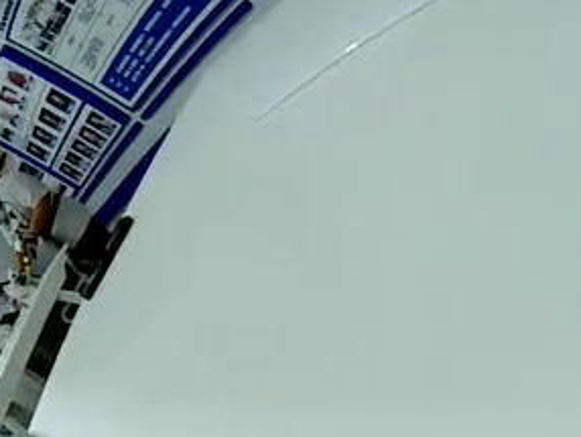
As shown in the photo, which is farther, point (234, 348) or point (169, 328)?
point (169, 328)

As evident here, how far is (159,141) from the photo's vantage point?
9.527 ft

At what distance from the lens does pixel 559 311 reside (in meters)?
0.108

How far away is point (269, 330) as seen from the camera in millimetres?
210

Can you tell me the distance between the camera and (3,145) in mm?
3080

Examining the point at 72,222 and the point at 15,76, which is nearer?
the point at 72,222

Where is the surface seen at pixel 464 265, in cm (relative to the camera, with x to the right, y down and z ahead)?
(6.3, 1.3, 14.7)

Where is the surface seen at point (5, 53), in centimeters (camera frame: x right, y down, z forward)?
(-178.7, -127.3, 233.9)

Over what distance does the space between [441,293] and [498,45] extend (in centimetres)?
15.6

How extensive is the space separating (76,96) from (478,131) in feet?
9.806

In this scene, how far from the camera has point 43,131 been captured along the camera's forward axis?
291.8cm

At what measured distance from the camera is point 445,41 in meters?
0.256

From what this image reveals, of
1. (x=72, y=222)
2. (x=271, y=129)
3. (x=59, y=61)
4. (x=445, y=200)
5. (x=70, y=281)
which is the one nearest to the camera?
(x=445, y=200)

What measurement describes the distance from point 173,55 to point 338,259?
2451 millimetres

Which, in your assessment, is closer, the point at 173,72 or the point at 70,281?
the point at 70,281

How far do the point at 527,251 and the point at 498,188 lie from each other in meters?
0.034

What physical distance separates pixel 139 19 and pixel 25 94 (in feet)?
3.816

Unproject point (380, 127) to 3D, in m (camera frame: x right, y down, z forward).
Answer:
(0.055, -0.056, 0.251)

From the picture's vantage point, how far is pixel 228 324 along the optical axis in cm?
24.4

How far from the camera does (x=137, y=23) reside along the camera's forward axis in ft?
7.148

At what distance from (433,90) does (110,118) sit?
9.617ft

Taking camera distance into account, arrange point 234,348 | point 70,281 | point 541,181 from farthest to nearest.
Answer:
point 70,281, point 234,348, point 541,181

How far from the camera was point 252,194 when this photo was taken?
0.338 meters
